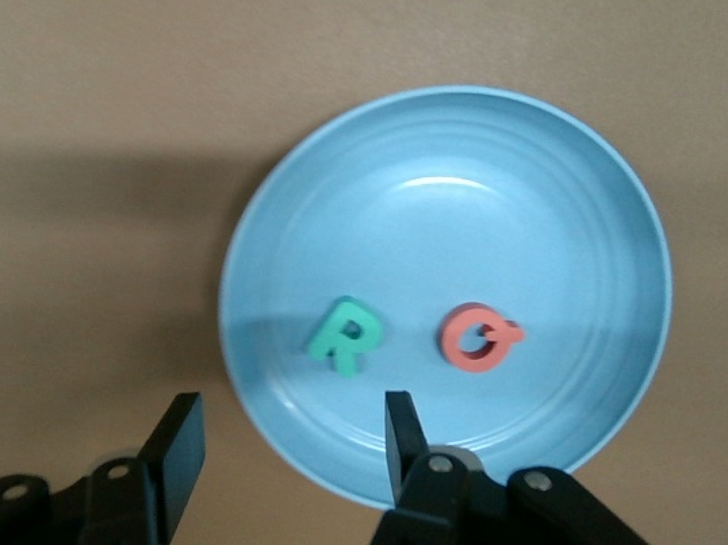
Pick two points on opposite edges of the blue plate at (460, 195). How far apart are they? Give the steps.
True size ≈ 19.5 cm
Opposite edges: (220, 335), (668, 246)
Apparent size = sqrt((668 - 220)^2 + (335 - 246)^2) = 457 px
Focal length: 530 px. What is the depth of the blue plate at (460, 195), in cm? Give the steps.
Depth = focal length * true size / apparent size = 530 * 19.5 / 457 = 22.6 cm
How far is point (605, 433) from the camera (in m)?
0.237
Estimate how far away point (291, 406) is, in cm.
24.8
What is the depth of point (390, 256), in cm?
24.3
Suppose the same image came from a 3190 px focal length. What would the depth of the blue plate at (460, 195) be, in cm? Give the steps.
Depth = focal length * true size / apparent size = 3190 * 19.5 / 457 = 136.1 cm
